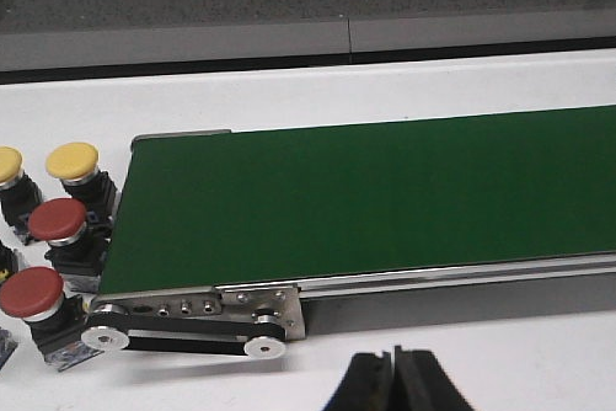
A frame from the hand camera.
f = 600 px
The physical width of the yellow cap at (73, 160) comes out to 0.04 metres.
